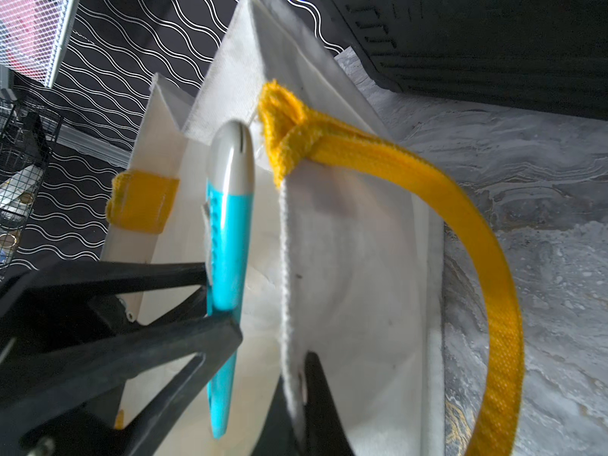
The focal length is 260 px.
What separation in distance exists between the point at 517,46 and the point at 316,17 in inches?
13.98

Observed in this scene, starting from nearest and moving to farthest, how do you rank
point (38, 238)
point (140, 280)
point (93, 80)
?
point (140, 280), point (93, 80), point (38, 238)

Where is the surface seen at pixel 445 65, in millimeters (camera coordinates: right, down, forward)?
(124, -132, 220)

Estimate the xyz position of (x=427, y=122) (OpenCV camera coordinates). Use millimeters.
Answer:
(142, -113, 291)

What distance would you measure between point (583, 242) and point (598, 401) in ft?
0.321

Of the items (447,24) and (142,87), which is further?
(142,87)

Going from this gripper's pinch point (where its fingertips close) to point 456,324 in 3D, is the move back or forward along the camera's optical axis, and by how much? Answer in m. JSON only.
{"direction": "forward", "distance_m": 0.132}

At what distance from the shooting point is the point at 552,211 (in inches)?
7.97

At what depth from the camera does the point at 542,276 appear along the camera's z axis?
19.8 cm

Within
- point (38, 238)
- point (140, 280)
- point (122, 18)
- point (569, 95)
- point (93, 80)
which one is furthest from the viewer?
point (38, 238)

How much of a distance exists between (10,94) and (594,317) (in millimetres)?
950

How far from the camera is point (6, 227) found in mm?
523

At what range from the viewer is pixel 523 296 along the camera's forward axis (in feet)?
0.664

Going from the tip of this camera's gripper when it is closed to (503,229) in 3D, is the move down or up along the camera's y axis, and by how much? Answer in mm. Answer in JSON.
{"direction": "up", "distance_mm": 48}

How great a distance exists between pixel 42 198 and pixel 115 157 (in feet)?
0.663

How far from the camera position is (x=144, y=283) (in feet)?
0.414

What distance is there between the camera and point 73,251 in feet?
2.282

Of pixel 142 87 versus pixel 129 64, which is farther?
pixel 142 87

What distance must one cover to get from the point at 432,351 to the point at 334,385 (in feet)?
0.499

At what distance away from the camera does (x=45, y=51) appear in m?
0.337

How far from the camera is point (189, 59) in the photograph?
0.500 m

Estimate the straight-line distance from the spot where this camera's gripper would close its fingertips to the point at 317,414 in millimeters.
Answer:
29

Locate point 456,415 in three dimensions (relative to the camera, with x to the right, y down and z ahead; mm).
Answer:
(127, 145, 214)

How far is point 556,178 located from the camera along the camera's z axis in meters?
0.205

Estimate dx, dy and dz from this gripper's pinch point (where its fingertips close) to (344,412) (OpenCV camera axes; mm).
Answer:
(20, 38, 35)

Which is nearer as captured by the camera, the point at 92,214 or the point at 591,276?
the point at 591,276

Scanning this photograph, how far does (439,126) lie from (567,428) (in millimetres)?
256
